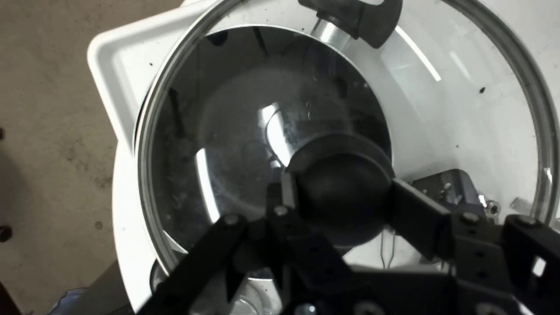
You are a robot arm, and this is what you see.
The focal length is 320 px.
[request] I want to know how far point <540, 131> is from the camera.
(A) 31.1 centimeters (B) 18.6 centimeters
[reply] (B)
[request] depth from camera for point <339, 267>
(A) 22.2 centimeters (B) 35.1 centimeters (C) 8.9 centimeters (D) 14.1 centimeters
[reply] (C)
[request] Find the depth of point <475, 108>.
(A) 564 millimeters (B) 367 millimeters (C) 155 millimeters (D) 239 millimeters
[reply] (B)
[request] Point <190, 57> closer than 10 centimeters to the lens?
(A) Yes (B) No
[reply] (B)
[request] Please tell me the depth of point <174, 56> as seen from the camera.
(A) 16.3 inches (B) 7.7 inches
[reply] (B)
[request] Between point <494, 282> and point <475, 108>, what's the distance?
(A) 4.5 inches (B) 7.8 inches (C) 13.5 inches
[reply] (C)
